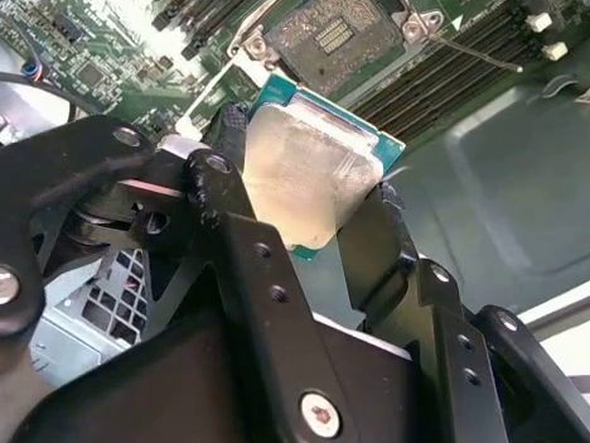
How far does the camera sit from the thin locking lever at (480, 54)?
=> 11.0 in
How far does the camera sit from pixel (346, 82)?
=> 11.3 in
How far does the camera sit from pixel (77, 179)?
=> 3.3 in
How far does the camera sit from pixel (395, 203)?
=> 5.7 in
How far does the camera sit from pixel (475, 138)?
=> 11.5 in
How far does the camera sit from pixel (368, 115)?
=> 11.8 in
